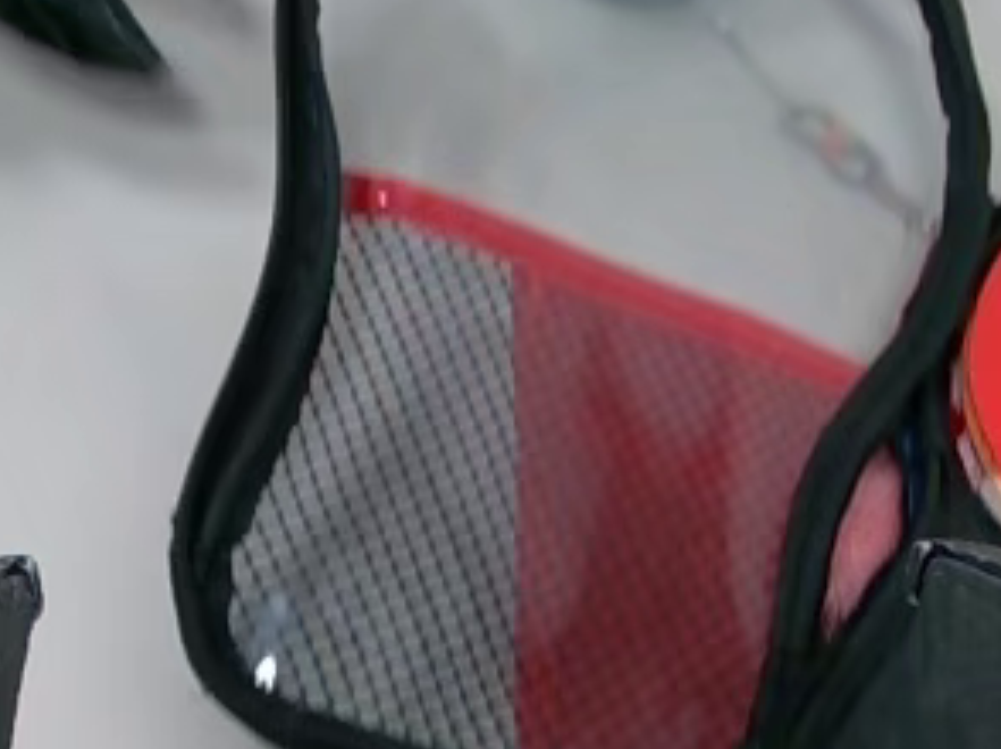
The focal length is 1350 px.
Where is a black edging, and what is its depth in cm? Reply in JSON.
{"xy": [257, 410], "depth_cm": 25.6}
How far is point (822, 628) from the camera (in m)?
0.252
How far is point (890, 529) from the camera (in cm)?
26.6
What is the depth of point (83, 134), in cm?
30.8
